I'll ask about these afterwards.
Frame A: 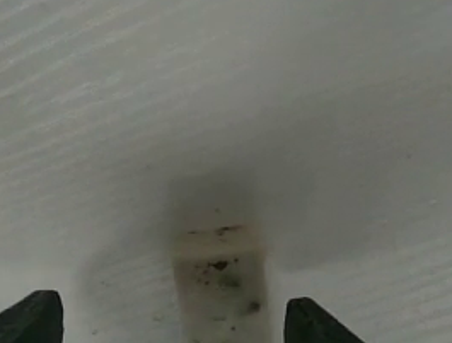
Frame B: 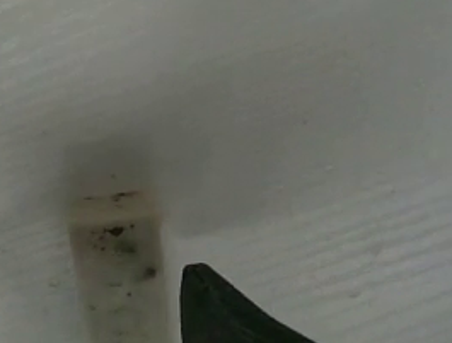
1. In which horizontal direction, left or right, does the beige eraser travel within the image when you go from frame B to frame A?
right
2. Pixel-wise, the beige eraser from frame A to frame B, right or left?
left
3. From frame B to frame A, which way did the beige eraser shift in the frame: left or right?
right
